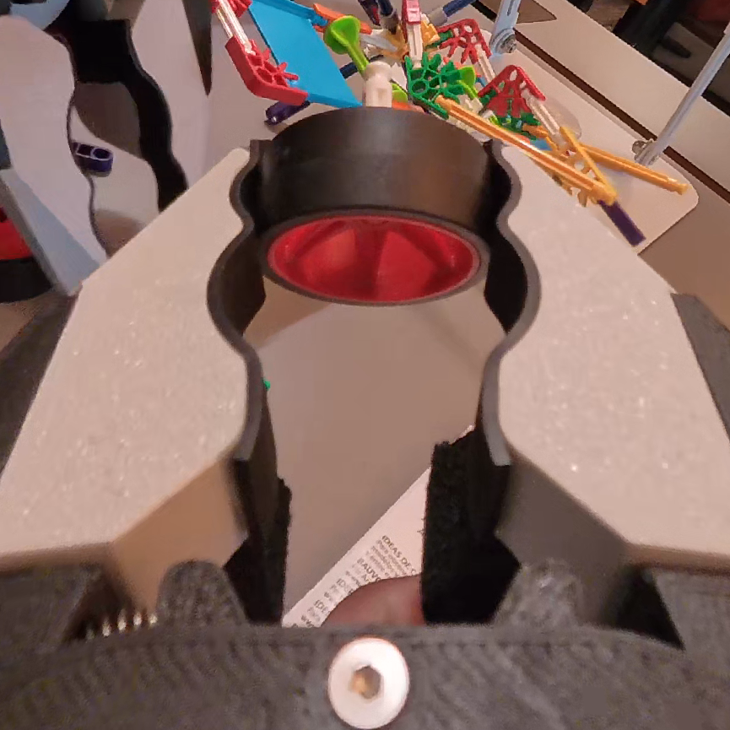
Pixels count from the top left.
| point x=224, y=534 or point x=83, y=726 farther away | point x=224, y=534 |
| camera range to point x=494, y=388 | 81 mm |
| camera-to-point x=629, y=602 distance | 71 mm |
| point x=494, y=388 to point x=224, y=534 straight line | 33 mm |
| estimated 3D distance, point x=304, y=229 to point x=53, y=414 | 53 mm |
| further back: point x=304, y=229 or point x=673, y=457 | point x=304, y=229 |
